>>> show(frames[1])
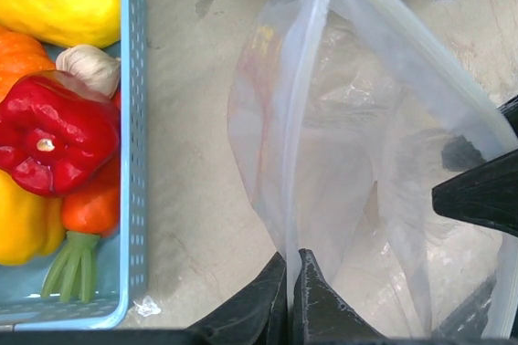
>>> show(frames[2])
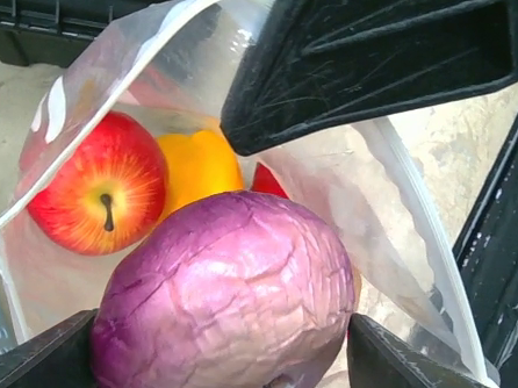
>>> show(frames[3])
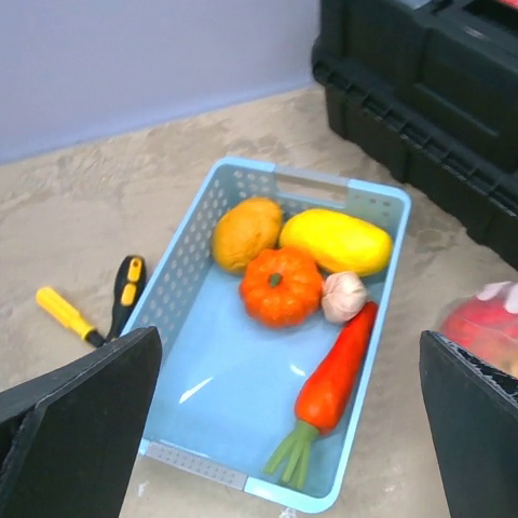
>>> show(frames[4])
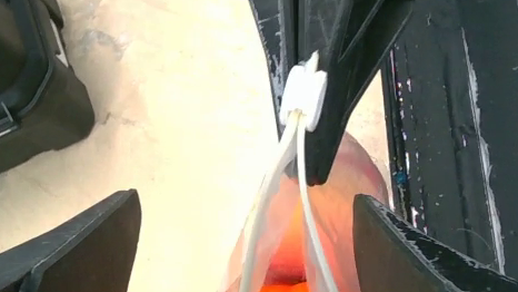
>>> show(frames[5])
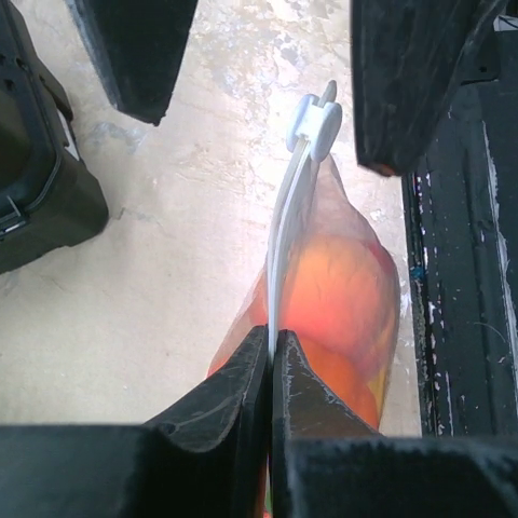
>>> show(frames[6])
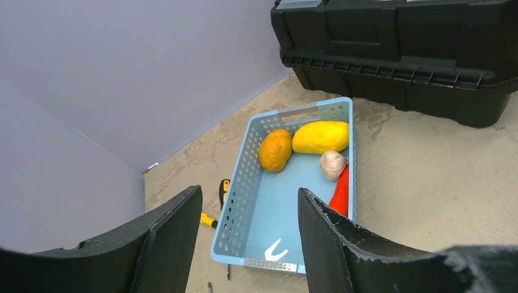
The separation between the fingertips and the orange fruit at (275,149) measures 36.9 cm.
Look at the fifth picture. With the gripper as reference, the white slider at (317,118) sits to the right.
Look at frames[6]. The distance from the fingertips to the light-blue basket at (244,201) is 35.2 cm.
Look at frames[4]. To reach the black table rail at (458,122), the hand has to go right.
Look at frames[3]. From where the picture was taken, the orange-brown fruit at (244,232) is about 48.3 cm away.
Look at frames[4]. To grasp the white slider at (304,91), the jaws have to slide right.
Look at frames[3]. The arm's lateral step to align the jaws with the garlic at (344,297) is 3.9 cm right.
